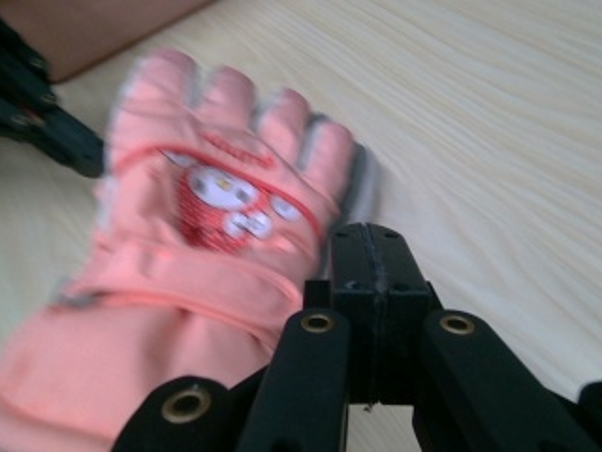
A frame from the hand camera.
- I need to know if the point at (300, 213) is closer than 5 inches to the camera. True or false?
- false
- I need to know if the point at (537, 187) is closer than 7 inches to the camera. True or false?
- false
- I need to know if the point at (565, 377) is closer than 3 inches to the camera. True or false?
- false
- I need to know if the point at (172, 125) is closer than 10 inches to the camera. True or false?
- true
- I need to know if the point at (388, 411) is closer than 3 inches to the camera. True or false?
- false
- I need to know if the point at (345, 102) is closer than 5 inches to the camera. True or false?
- false
